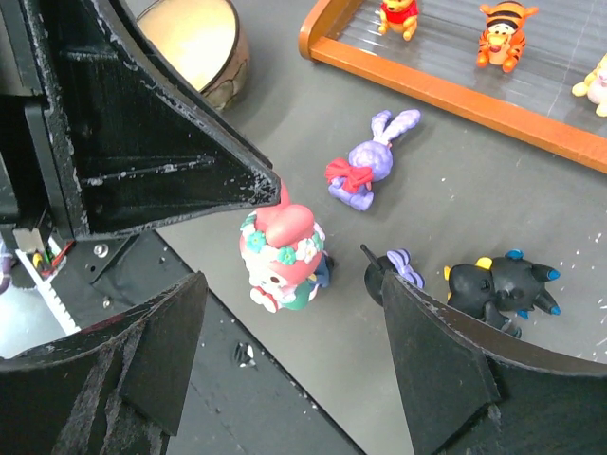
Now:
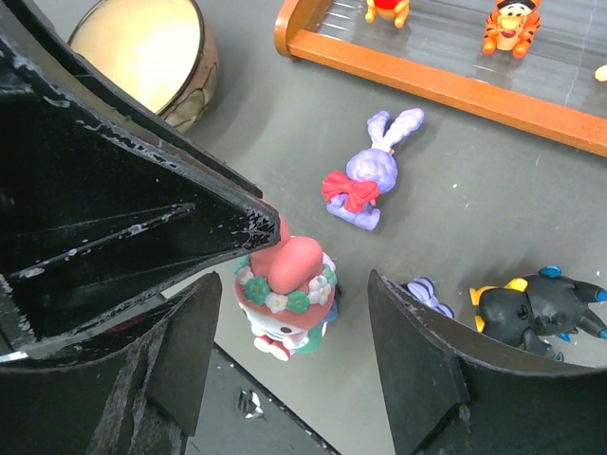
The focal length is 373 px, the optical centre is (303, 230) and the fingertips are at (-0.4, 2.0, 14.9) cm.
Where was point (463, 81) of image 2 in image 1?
[456, 89]
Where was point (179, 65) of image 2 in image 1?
[214, 57]
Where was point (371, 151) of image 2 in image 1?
[371, 142]
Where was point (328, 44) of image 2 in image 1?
[344, 50]
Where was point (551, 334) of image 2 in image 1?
[511, 309]
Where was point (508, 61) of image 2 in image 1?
[500, 74]
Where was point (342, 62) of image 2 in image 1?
[355, 66]
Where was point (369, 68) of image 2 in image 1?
[377, 73]
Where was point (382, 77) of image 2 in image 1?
[387, 81]
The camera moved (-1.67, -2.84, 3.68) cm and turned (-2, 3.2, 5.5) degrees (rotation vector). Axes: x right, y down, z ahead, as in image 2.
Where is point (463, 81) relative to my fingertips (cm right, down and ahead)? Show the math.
Match in image 1: (456, 89)
Lens distortion: small
Without the rotation = (456, 89) rotated by (2, -3.2, -5.5) degrees = (420, 64)
Shift in x = 420 - 463 = -43 px
Pixels from centre = 420 - 303 = 117 px
Depth = (focal length × move right - pixels from centre × move ahead) / shift = (373 × (-1.67) - 117 × 3.68) / (-43) = (-622.91 - 430.56) / (-43) = -1053.47 / (-43) = 24.5 cm
Right of the camera ≈ 10.6 cm
Down from the camera ≈ -9.9 cm
Offset = (right, down, depth) - fingertips = (10.6, -9.9, 24.5) - (-0.4, 2.0, 14.9) = (11.0, -11.9, 9.6) cm
Would the fingertips close on that exact spot? no
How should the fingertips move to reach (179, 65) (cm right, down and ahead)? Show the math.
Match in image 1: (214, 57)
Lens distortion: small, but there's too little parallax to triangulate reliably
Depth by eye ≈ 31.2 cm
Right of the camera ≈ -10.5 cm
Down from the camera ≈ -13.9 cm
Offset = (right, down, depth) - fingertips = (-10.5, -13.9, 31.2) - (-0.4, 2.0, 14.9) = (-10.1, -15.9, 16.3) cm
Would the fingertips close on that exact spot? no
